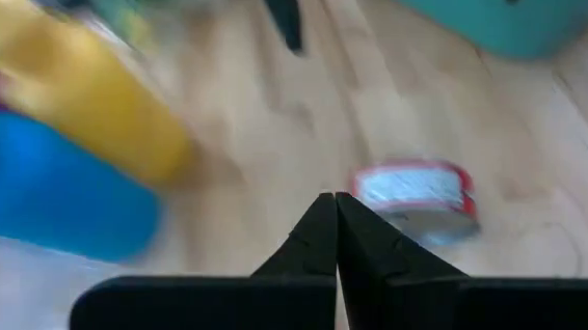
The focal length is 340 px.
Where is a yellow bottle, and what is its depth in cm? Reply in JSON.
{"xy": [70, 85], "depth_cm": 21.5}
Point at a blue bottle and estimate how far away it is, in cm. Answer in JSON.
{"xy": [54, 200], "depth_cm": 20.8}
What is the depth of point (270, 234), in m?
0.280
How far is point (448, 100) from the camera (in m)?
0.307
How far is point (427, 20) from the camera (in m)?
0.360
